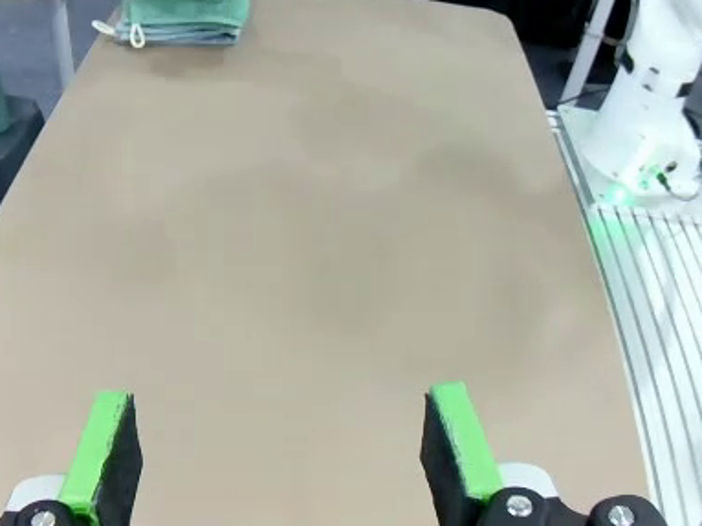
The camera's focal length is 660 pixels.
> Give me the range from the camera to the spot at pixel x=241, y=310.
55.0 centimeters
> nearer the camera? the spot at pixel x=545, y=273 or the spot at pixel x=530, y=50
The spot at pixel x=545, y=273
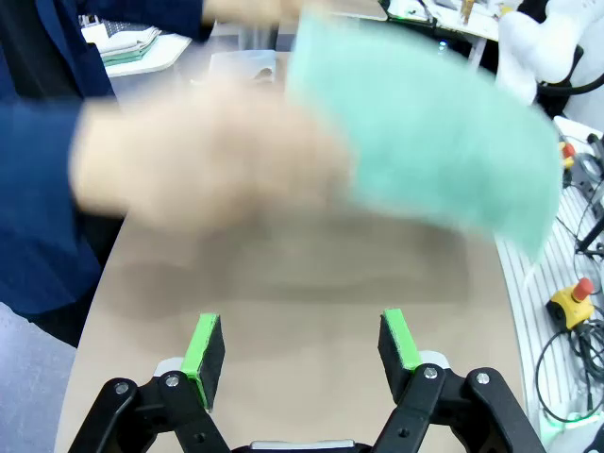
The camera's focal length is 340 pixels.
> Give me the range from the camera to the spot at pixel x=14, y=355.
113.5 centimeters
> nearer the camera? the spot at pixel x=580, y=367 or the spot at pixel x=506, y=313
The spot at pixel x=506, y=313
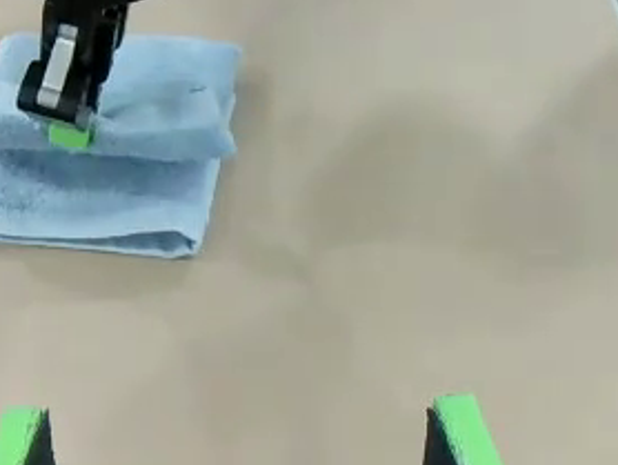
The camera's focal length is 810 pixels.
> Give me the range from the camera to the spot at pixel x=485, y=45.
61.3 centimeters
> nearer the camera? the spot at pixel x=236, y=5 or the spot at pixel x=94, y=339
The spot at pixel x=94, y=339
